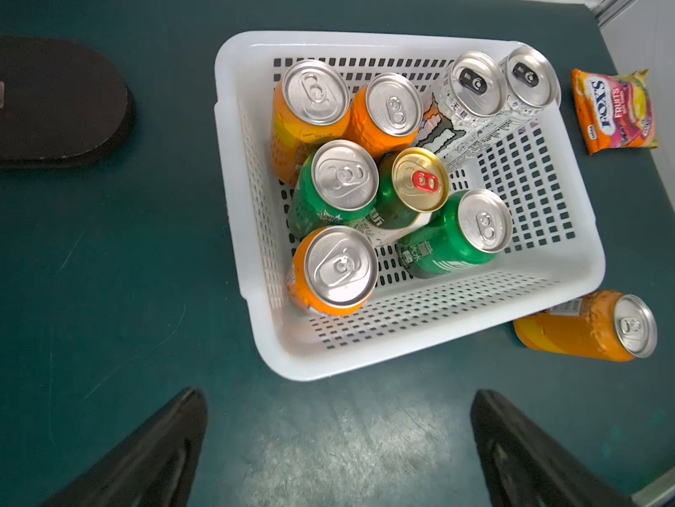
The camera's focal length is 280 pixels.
<question>Quick one: depth of point (x=109, y=376)? I need it in inches.</question>
<answer>10.0</answer>
<question>Point (x=37, y=199) is how far from point (x=59, y=254)? I need it in inches.</question>
<answer>2.1</answer>
<question>Please tell me the depth of point (x=139, y=367) as seen from the camera. I need it in inches.</question>
<answer>10.2</answer>
<question>What is the distance between the camera and point (x=543, y=75)? I need it in inches.</question>
<answer>9.4</answer>
<question>the depth at point (x=59, y=254)? I need it in inches.</question>
<answer>10.2</answer>
<question>Under 4 inches from the camera, point (x=37, y=199)? Answer yes or no.</question>
<answer>No</answer>
